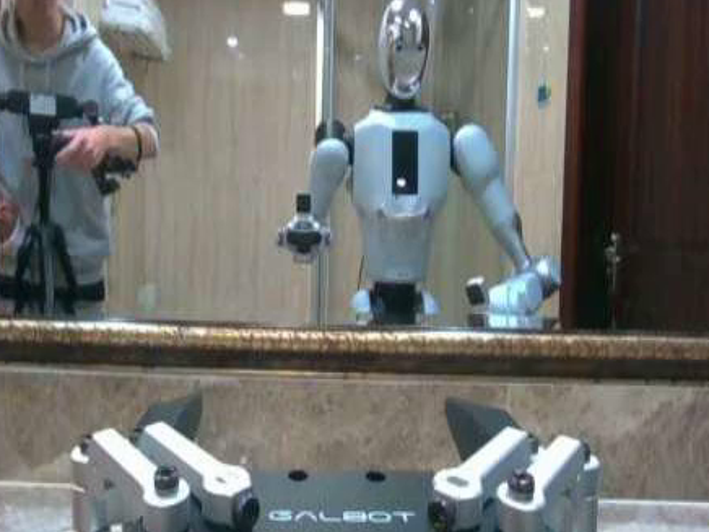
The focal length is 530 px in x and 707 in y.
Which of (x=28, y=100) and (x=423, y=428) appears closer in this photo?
(x=423, y=428)

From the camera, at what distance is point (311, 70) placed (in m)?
2.482

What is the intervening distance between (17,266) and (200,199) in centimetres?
115.0

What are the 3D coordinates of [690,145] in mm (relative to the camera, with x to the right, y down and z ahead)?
(846, -231, 1406)

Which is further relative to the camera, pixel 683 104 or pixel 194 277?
pixel 194 277

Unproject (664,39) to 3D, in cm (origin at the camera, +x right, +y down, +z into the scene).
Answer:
(84.5, -46.7, 150.5)

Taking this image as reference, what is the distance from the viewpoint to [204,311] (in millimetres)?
2325

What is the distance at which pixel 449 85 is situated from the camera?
8.250ft

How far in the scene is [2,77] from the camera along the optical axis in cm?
130.9

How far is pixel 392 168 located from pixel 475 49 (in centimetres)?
130.1

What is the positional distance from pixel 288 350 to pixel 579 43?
1.448m

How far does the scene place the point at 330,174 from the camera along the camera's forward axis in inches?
54.26

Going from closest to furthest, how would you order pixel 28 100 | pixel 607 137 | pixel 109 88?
pixel 28 100, pixel 109 88, pixel 607 137

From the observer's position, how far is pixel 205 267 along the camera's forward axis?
2.368m

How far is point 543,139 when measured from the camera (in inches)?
75.87

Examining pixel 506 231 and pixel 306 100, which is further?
pixel 306 100

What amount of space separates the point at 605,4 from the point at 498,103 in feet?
1.970

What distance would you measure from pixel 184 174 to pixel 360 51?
0.956 m

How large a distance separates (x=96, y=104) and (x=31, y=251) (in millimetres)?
342

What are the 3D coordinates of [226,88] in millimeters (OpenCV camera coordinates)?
(-602, -632, 2424)

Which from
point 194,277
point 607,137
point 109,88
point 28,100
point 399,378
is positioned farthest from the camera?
point 194,277

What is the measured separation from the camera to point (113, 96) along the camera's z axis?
1412 millimetres

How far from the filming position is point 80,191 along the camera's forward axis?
1.361 meters
